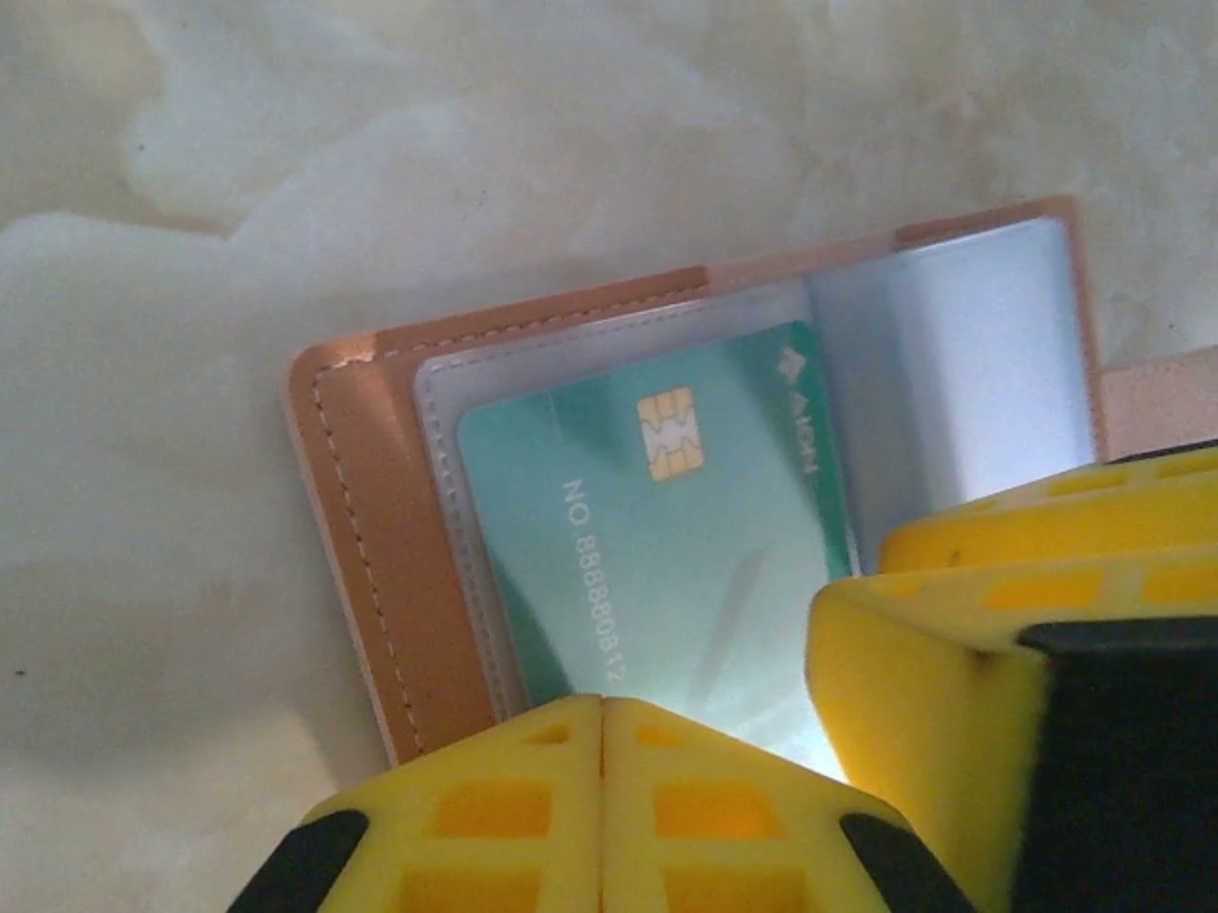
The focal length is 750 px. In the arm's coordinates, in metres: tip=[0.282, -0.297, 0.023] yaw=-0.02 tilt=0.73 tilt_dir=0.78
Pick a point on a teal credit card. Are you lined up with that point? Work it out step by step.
Teal credit card: at (661, 503)
Where the gripper would land if it went straight down: (565, 716)
Error right in the image ≈ 0.009 m
Error up in the image ≈ 0.029 m
Image right, in the arm's axes = (cos(yaw), sin(yaw)) = (cos(-0.02), sin(-0.02)) = (1.000, -0.020)
Image up, in the arm's axes = (-sin(yaw), cos(yaw)) = (0.020, 1.000)
Move = error right × image right + error up × image up = 0.009 × (1.000, -0.020) + 0.029 × (0.020, 1.000) = (0.010, 0.029) m
New position = tip + move = (0.282, -0.297) + (0.010, 0.029) = (0.292, -0.268) m
Distance to move = √(0.010² + 0.029²) = 0.031 m
Lined up (within 0.02 m)? 0.031 ≥ 0.02, so no
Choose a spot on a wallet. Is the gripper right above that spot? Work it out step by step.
Wallet: at (594, 489)
Where the gripper would land if it went straight down: (565, 716)
Error right in the image ≈ -0.001 m
Error up in the image ≈ 0.030 m
Image right, in the arm's axes = (cos(yaw), sin(yaw)) = (cos(-0.02), sin(-0.02)) = (1.000, -0.020)
Image up, in the arm's axes = (-sin(yaw), cos(yaw)) = (0.020, 1.000)
Move = error right × image right + error up × image up = -0.001 × (1.000, -0.020) + 0.030 × (0.020, 1.000) = (0.000, 0.030) m
New position = tip + move = (0.282, -0.297) + (0.000, 0.030) = (0.282, -0.267) m
Distance to move = √(0.000² + 0.030²) = 0.030 m
Lined up (within 0.02 m)? 0.030 ≥ 0.02, so no
